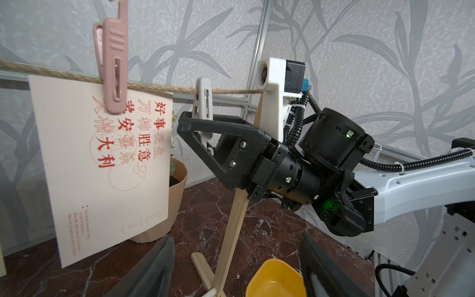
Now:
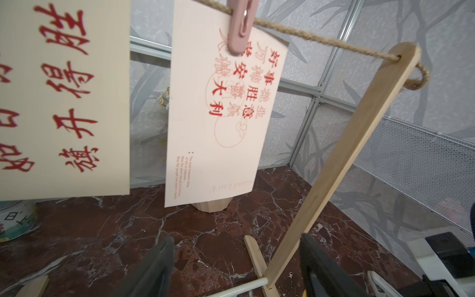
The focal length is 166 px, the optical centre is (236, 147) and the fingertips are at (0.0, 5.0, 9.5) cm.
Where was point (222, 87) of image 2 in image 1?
[108, 142]
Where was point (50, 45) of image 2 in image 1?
out of view
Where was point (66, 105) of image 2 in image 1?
out of view
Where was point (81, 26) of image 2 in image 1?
out of view
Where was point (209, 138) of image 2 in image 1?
[105, 188]
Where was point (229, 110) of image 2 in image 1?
[122, 158]
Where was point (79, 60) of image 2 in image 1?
out of view
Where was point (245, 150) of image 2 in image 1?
[149, 187]
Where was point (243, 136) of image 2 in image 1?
[144, 176]
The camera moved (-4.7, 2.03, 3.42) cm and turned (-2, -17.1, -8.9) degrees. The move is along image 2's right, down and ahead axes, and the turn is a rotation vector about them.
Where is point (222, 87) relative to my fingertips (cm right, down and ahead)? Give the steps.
In image 1: (108, 142)
Lens distortion: small
Corrected for the turn = (108, 142) rotated by (2, 17.1, 8.9) degrees = (176, 124)
Parallax in x = 176 − 222 = -46 px
Pixels from centre = 176 − 236 = -60 px
Depth = (focal length × move right − pixels from centre × move ahead) ÷ parallax = (166 × (-4.7) − (-60) × 3.42) ÷ (-46) = (-780.2 − (-205.2)) ÷ (-46) = -575 ÷ (-46) = 12.5 cm
Right of the camera ≈ -1.0 cm
Down from the camera ≈ -4.2 cm
From the fingertips = (right, down, depth) − fingertips = (-1.0, -4.2, 12.5) − (0.0, 5.0, 9.5) = (-1.0, -9.2, 3.0) cm
Between the fingers? no
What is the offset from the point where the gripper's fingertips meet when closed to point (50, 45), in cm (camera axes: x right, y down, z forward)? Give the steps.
In image 1: out of view, so can't triangulate
Depth ≈ 8.7 cm
Right of the camera ≈ -9.8 cm
Down from the camera ≈ -5.0 cm
From the fingertips = (right, down, depth) − fingertips = (-9.8, -5.0, 8.7) − (0.0, 5.0, 9.5) = (-9.8, -10.0, -0.8) cm
Between the fingers? no
